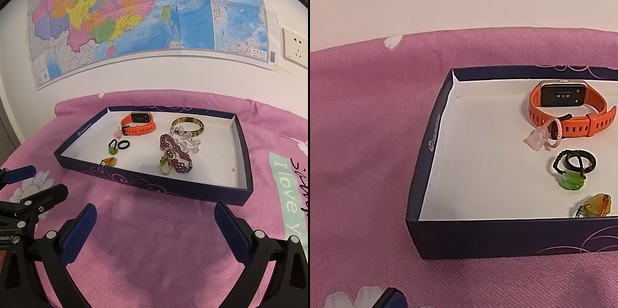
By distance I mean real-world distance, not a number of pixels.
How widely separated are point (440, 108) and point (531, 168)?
0.09 metres

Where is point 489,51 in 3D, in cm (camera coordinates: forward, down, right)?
(36.1, -11.6, 2.5)

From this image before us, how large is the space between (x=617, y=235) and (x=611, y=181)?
6.2 cm

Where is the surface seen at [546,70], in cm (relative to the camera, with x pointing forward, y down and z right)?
(29.2, -7.9, 7.4)

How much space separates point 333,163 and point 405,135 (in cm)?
6.7

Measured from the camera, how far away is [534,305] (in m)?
0.14

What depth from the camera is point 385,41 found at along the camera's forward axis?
374 millimetres

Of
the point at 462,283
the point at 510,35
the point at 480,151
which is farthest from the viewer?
the point at 510,35

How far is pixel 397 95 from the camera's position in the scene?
13.72 inches

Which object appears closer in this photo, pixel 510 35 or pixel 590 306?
pixel 590 306

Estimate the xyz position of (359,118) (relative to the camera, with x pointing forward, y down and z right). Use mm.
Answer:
(318, -37, -106)

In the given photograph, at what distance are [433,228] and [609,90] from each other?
22.3 cm

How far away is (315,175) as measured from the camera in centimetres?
25.3

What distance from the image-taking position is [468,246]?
0.17 meters

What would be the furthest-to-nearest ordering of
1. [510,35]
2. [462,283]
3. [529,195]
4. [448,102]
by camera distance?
[510,35] > [448,102] > [529,195] > [462,283]

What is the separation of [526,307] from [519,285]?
0.01 meters

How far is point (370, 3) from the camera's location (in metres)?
0.36

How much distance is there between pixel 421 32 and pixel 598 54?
209mm

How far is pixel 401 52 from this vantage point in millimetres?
370

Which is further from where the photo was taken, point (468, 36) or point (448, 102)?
point (468, 36)

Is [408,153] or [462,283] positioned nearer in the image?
[462,283]

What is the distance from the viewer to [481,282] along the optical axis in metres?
0.16

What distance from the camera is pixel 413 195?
6.84 inches
